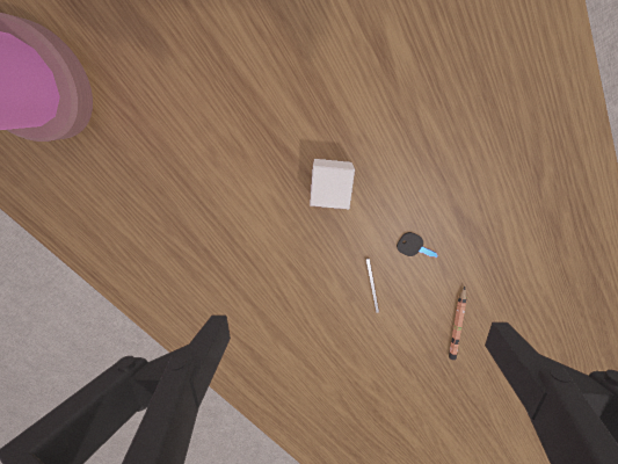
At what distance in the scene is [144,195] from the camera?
11.87 inches

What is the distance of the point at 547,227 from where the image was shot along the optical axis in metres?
0.289

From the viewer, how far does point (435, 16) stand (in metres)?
0.230

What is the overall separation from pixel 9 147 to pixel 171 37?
0.190 meters

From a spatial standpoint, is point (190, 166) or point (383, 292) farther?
point (383, 292)

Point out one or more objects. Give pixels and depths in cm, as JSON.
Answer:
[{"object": "pencil", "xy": [458, 325], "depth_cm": 33.3}, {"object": "key", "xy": [413, 245], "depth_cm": 30.2}, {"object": "block", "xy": [332, 183], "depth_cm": 25.0}]

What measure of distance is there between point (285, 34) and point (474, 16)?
0.146 meters

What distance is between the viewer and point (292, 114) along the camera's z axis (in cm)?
26.3

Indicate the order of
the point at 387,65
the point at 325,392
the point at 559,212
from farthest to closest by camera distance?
1. the point at 325,392
2. the point at 559,212
3. the point at 387,65

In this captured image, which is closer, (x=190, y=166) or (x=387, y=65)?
(x=387, y=65)

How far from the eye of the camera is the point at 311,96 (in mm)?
257

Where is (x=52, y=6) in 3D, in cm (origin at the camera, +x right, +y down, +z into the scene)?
(-19.6, -17.2, 24.5)

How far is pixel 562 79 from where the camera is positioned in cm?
23.9

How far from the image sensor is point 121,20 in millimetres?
245

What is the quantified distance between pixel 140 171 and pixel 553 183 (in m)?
0.396

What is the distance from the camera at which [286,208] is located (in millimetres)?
298

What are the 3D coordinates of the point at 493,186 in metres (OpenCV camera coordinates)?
(0.178, -0.043, 0.277)

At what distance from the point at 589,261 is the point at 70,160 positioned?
53.9 cm
